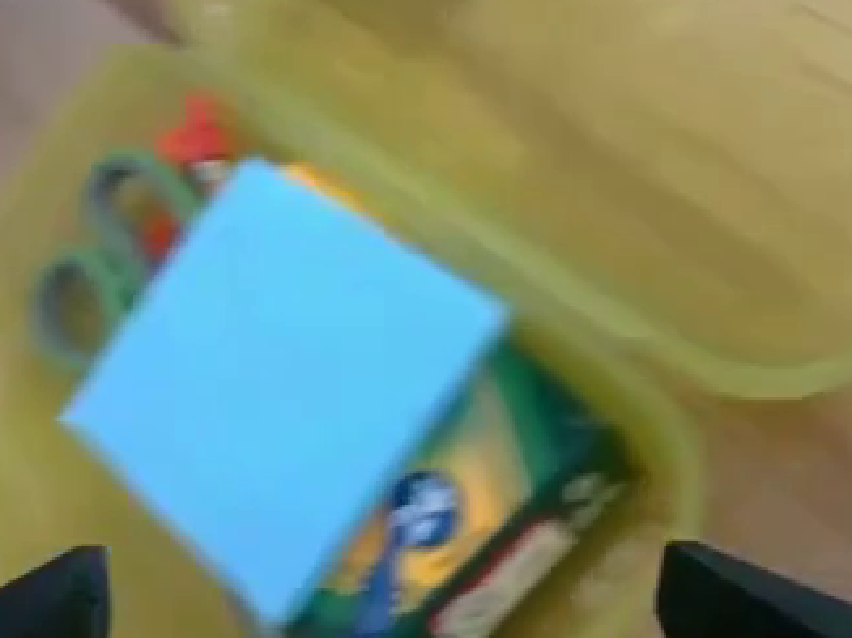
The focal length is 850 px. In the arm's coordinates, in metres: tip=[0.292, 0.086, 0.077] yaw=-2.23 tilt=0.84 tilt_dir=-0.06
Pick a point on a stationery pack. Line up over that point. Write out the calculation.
Stationery pack: pixel (471, 550)
Spot straight below the gripper: (584, 626)
Offset right in the image ~ -0.011 m
Offset up in the image ~ 0.012 m
Image right, in the arm's axes = (cos(yaw), sin(yaw)) = (cos(-2.23), sin(-2.23)) = (-0.612, -0.790)
Image up, in the arm's axes = (-sin(yaw), cos(yaw)) = (0.790, -0.612)
Move = offset right * image right + offset up * image up = -0.011 * (-0.612, -0.790) + 0.012 * (0.790, -0.612) = (0.016, 0.001) m
Goal = tip + move = (0.292, 0.086) + (0.016, 0.001) = (0.308, 0.087) m
Length of the move = sqrt(0.016**2 + 0.001**2) = 0.016 m
Lined up to begin with (within 0.02 m)? 0.016 < 0.02, so yes
